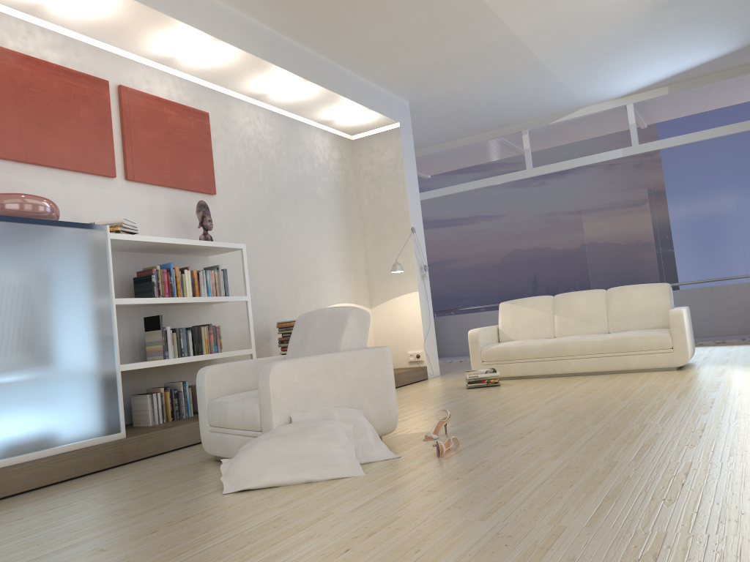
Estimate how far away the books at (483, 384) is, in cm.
650.5
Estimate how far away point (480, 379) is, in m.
6.50
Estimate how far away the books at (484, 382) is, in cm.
650.3
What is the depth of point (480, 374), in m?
6.49
